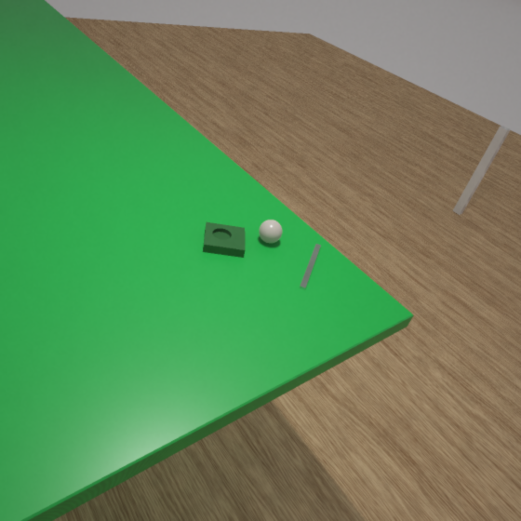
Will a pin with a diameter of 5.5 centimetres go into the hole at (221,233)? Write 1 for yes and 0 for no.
0
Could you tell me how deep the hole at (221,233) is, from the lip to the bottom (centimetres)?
0.7
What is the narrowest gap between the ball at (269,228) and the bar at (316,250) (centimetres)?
6.1
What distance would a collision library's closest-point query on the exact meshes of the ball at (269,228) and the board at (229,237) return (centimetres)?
2.4
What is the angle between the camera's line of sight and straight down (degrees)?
53
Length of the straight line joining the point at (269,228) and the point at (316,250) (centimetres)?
9.5
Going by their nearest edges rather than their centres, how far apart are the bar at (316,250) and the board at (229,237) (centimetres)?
10.1
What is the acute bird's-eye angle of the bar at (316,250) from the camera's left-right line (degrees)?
72
